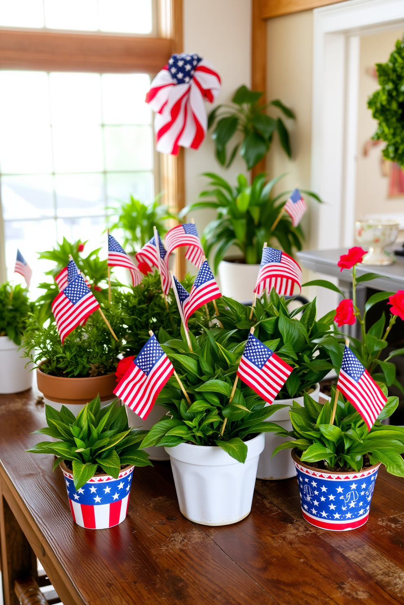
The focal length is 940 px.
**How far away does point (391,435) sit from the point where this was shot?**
Point (391,435) sits about 1373 mm away.

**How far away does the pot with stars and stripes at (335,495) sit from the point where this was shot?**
The pot with stars and stripes at (335,495) sits about 1357 mm away.

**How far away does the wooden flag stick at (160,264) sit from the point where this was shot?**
The wooden flag stick at (160,264) sits about 1685 mm away.

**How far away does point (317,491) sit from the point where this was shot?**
Point (317,491) sits about 1365 mm away.

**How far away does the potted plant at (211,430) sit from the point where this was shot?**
The potted plant at (211,430) sits about 1366 mm away.

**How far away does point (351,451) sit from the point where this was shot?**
Point (351,451) sits about 1358 mm away.

